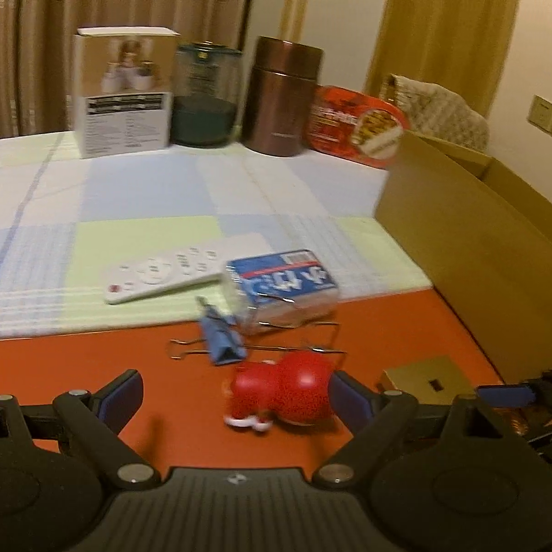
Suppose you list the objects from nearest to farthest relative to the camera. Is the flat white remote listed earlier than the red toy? no
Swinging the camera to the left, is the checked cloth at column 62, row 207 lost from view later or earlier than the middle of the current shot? later
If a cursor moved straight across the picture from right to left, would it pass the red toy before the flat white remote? yes
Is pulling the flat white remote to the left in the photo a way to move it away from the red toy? yes
